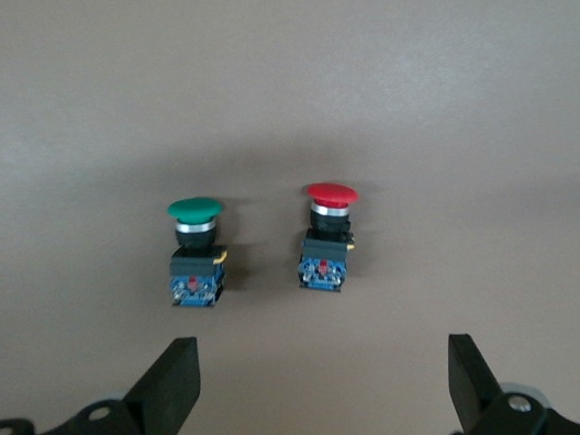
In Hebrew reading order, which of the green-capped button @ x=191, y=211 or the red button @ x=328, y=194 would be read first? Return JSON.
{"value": "the red button"}
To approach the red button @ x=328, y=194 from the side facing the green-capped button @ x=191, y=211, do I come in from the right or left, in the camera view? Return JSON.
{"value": "left"}
